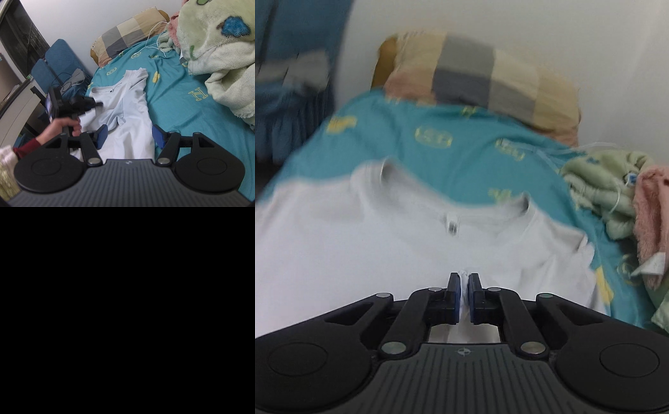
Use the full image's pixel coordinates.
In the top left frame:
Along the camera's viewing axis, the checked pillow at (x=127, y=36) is 85.0 cm out.
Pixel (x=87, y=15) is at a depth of 94.5 cm.
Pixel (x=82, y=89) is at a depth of 104.0 cm.
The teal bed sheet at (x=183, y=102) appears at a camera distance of 29.2 cm.
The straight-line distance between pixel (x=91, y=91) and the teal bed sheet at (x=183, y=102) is 42.4 cm.
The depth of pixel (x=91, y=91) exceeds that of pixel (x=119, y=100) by 14.8 cm.
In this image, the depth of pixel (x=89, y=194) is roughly 3.3 cm.
